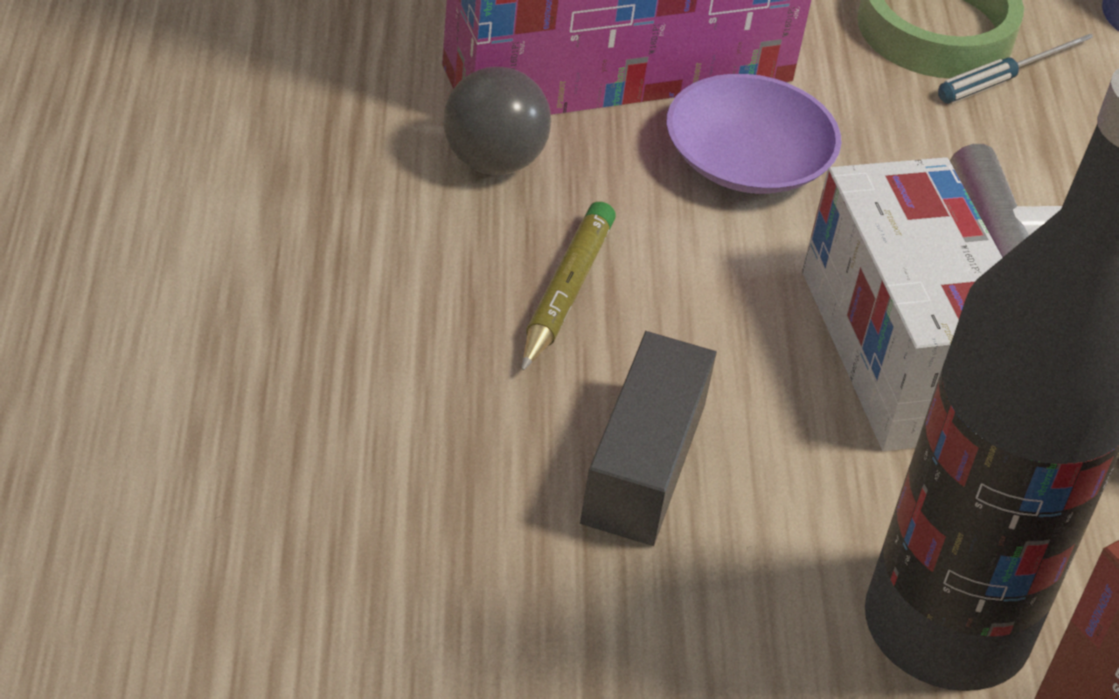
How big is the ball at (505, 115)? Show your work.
True size ≈ 5.6 cm
Edge pixels: (449, 144), (545, 96)
Size in pixels = sqrt((545 - 449)^2 + (144 - 96)^2) = 107 px
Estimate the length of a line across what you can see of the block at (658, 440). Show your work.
True size ≈ 3.8 cm
Edge pixels: (608, 423), (687, 451)
Size in pixels = sqrt((687 - 608)^2 + (451 - 423)^2) = 84 px
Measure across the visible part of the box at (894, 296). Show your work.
True size ≈ 9.6 cm
Edge pixels: (827, 327), (997, 251)
Size in pixels = sqrt((997 - 827)^2 + (327 - 251)^2) = 186 px
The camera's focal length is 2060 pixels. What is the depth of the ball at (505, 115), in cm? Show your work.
Depth = focal length * true size / size in pixels = 2060 * 5.6 / 107 = 107.8 cm
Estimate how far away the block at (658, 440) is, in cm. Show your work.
Depth = focal length * true size / size in pixels = 2060 * 3.8 / 84 = 93.2 cm
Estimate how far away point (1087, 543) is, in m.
0.955
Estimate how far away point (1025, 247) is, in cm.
76.1
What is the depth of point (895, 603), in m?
0.877
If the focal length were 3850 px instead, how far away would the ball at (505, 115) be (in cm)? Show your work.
Depth = focal length * true size / size in pixels = 3850 * 5.6 / 107 = 201.5 cm
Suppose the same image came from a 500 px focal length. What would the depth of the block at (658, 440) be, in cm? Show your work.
Depth = focal length * true size / size in pixels = 500 * 3.8 / 84 = 22.6 cm
